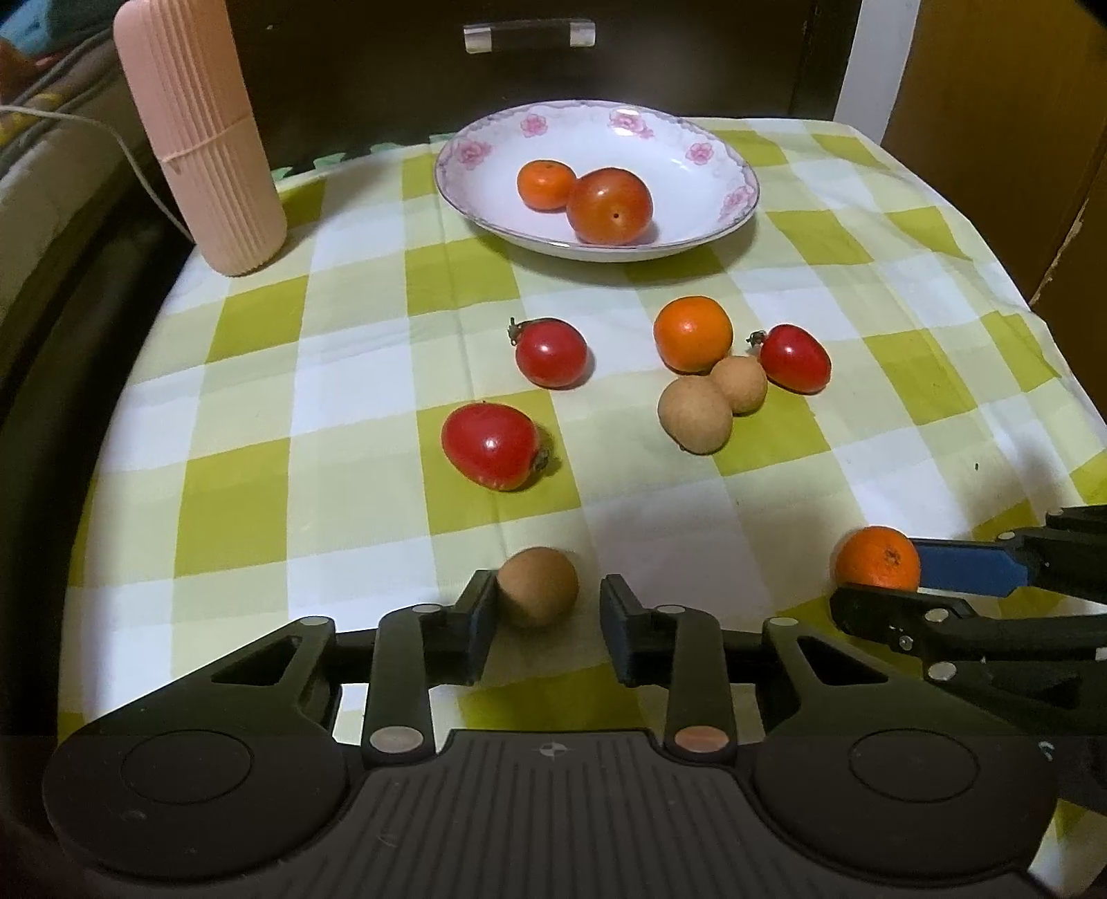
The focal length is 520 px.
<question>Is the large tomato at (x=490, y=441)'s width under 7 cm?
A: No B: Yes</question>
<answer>B</answer>
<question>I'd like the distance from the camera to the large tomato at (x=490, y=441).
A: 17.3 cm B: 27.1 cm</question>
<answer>A</answer>
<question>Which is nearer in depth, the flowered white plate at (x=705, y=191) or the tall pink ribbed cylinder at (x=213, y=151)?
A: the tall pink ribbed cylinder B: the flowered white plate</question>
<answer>A</answer>
